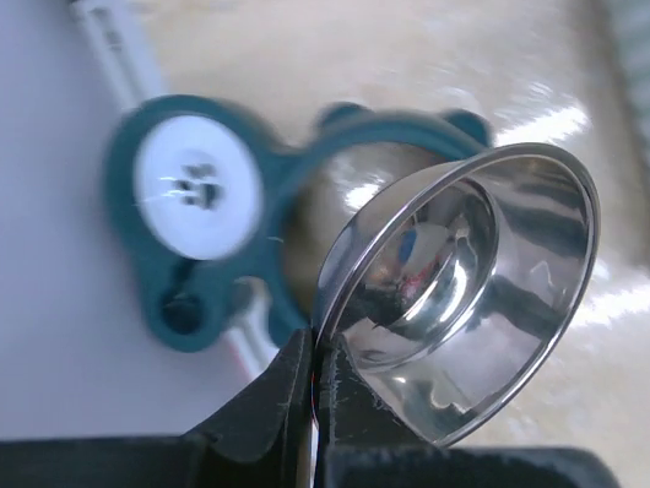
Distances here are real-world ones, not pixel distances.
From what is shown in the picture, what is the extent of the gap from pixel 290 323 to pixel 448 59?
0.18 m

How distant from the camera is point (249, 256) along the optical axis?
0.28 m

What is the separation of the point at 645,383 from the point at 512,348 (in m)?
0.18

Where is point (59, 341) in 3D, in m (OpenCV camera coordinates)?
(-0.142, 0.052, 0.258)

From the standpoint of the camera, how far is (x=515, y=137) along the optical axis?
0.29m

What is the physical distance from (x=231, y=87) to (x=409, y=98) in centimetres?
11.5

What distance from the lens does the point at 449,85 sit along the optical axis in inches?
11.33

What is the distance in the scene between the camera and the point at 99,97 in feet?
1.15

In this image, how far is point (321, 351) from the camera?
12.1 cm

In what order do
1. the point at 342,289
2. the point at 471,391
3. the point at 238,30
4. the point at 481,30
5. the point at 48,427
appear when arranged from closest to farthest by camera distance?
1. the point at 342,289
2. the point at 471,391
3. the point at 48,427
4. the point at 481,30
5. the point at 238,30

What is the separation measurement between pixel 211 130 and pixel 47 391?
0.548 feet

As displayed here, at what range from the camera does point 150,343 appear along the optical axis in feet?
1.05

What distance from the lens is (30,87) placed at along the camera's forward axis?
0.31 metres

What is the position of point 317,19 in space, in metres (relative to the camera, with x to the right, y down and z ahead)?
(-0.005, -0.138, 0.296)

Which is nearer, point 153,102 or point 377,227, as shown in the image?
point 377,227

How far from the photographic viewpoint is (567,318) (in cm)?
17.5

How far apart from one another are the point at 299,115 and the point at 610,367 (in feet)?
0.85

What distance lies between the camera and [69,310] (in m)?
0.27

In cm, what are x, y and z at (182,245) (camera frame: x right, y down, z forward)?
(-9.4, 0.1, 32.0)

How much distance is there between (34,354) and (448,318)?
0.20 metres

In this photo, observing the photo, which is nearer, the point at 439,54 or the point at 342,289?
the point at 342,289

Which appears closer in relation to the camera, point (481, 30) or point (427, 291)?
point (427, 291)

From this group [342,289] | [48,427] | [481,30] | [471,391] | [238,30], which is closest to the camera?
[342,289]
